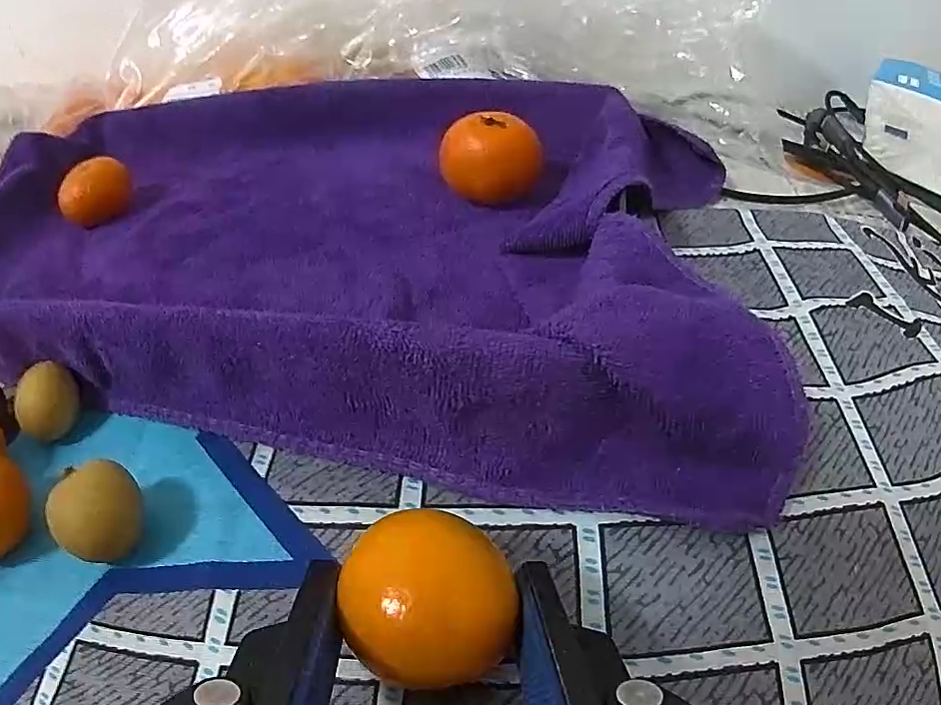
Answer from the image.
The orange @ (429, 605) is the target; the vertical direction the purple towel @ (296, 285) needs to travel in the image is down.
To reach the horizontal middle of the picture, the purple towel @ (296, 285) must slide right.
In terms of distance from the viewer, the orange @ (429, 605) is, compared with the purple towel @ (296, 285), closer.
